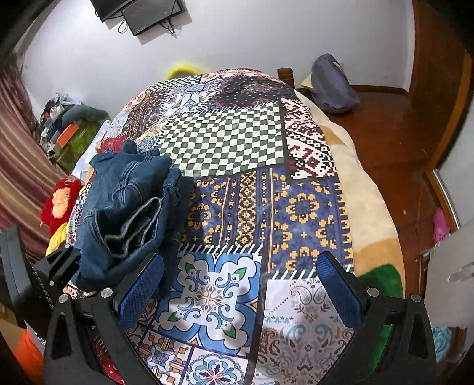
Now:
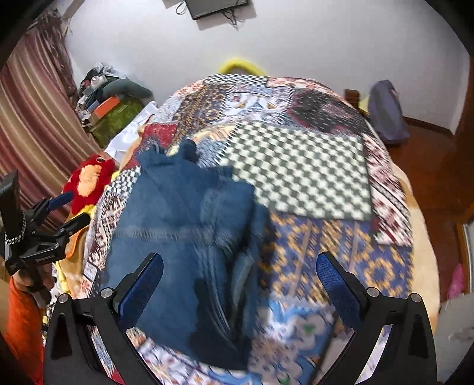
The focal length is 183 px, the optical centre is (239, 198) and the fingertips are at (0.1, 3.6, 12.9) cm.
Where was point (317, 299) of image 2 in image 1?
[243, 243]
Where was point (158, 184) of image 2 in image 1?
[102, 173]
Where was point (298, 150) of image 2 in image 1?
[218, 126]
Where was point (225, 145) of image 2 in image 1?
[158, 138]
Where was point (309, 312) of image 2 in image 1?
[238, 257]
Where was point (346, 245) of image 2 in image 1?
[262, 188]
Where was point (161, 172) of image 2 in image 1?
[104, 164]
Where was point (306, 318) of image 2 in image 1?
[237, 263]
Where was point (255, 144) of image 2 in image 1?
[182, 131]
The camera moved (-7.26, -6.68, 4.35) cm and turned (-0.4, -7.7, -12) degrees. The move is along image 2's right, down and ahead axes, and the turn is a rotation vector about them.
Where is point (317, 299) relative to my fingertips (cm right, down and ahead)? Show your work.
In image 1: (243, 243)
Lens distortion: too large to triangulate
Estimated depth ≈ 18.7 cm
Right of the camera ≈ 9.6 cm
Down from the camera ≈ 12.6 cm
From the fingertips = (right, down, depth) - fingertips = (9.6, 12.6, 18.7) - (0.1, 3.6, 12.9) = (9.5, 9.0, 5.8) cm
Would the fingertips close on that exact spot? no
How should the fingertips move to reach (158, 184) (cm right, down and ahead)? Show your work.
In image 1: (102, 173)
Lens distortion: too large to triangulate
Estimated depth ≈ 22.7 cm
Right of the camera ≈ -10.9 cm
Down from the camera ≈ -1.9 cm
From the fingertips = (right, down, depth) - fingertips = (-10.9, -1.9, 22.7) - (0.1, 3.6, 12.9) = (-11.0, -5.5, 9.8) cm
Would the fingertips close on that exact spot? no
